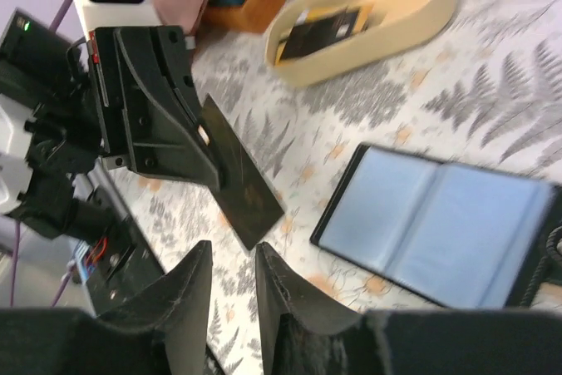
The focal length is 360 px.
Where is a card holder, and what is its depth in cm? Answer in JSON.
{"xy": [473, 253], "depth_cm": 23.4}
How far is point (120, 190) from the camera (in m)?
0.60
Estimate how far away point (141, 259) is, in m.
0.49
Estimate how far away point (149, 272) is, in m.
0.46
